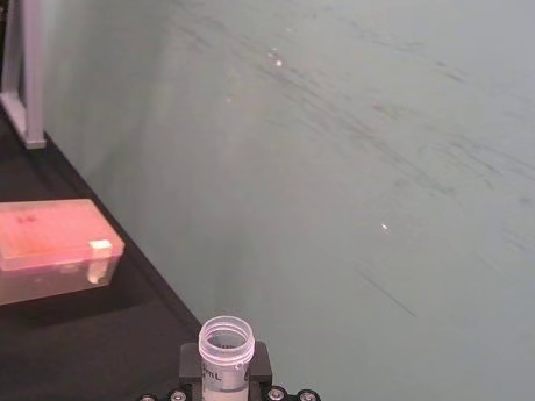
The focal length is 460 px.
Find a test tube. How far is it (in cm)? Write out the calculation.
Location: (226, 338)
Endpoints: (202, 382), (248, 382)
Apparent size = 248 − 202 = 46 px
Physical size ≈ 1.5 cm
Distance = focal length × physical size / apparent size = 460 × 1.5 / 46 = 15.0 cm
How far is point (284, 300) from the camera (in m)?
0.837
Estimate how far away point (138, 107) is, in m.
1.114
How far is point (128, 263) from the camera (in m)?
0.511
